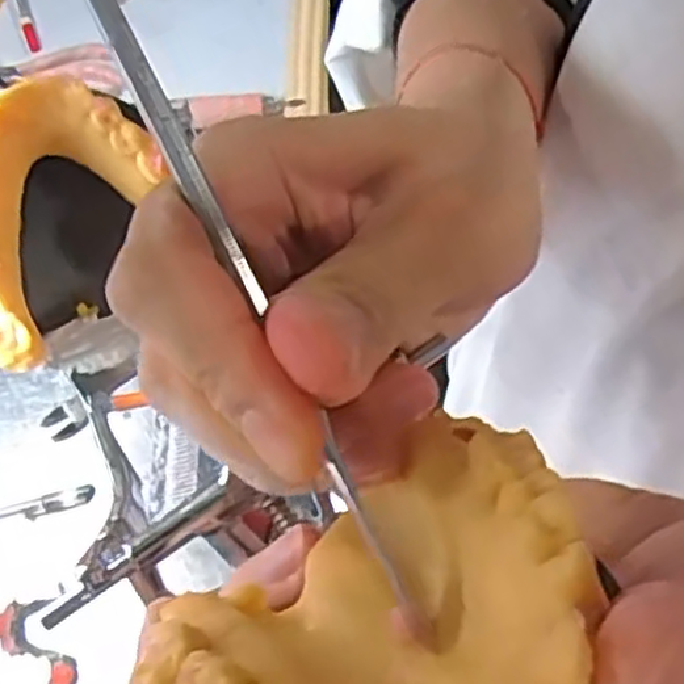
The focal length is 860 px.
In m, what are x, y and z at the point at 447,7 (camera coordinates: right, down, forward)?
(0.037, -0.120, 0.309)

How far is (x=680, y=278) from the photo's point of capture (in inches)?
9.71

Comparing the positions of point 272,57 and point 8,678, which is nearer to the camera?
point 8,678

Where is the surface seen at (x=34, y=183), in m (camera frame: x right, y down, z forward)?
(-0.080, -0.041, 0.214)

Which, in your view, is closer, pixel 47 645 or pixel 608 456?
pixel 608 456

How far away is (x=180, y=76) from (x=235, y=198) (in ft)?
2.32

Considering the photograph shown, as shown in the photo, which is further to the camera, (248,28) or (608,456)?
(248,28)

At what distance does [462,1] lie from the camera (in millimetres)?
307

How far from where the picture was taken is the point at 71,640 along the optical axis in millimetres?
553

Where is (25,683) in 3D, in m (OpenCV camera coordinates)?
(-0.197, 0.211, 0.533)

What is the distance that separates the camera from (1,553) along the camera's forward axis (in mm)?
567

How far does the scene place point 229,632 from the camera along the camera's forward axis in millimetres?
139

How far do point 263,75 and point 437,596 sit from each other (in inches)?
30.06

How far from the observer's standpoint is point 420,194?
0.549ft

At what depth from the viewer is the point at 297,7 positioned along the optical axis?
0.77 m

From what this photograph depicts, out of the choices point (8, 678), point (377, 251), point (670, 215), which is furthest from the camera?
point (8, 678)

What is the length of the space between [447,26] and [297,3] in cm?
50.8

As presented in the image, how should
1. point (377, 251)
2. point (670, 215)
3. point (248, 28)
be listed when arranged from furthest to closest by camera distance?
1. point (248, 28)
2. point (670, 215)
3. point (377, 251)

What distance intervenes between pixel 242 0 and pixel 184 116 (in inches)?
5.97

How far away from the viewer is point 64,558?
0.56 m

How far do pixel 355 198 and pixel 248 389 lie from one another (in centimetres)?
5.7

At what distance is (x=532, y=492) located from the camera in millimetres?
134

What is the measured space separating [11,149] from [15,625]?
0.43m
